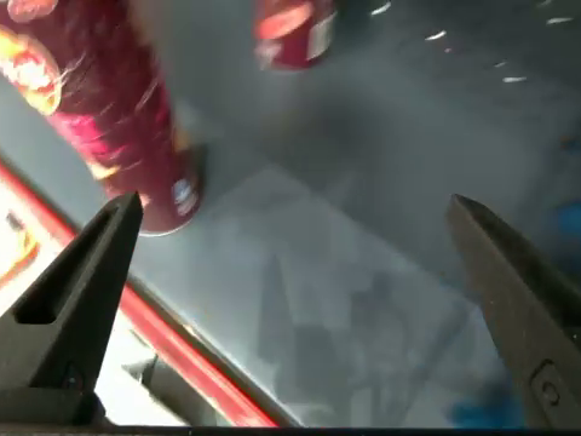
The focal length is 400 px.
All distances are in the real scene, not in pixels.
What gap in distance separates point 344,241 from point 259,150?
101 millimetres

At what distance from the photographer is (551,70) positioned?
280 millimetres

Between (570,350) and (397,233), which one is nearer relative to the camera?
(570,350)

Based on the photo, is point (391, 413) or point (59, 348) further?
point (391, 413)

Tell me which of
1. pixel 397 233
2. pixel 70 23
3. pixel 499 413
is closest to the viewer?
pixel 70 23

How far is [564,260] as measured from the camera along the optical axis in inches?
11.45

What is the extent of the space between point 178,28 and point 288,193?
0.670ft

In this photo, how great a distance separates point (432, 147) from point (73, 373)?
31.4 centimetres

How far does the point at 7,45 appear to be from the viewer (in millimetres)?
134

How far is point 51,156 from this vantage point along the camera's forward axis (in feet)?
1.012

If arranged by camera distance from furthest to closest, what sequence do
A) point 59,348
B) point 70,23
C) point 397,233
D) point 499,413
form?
1. point 397,233
2. point 499,413
3. point 70,23
4. point 59,348

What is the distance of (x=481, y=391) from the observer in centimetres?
25.4

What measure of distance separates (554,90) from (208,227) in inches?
10.45

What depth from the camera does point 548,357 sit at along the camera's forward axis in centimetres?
8.2

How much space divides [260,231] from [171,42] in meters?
0.209

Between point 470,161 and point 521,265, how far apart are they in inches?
10.12

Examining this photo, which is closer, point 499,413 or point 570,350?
point 570,350

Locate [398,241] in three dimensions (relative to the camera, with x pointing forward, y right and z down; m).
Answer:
(0.295, 0.079, 0.018)

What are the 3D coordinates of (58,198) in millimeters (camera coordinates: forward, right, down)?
(293, -177, -15)

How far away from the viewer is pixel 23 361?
0.220 feet

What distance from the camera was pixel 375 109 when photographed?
346mm

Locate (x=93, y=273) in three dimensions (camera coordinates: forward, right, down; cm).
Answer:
(9.1, -4.6, 1.3)

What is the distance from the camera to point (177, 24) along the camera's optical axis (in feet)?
1.230
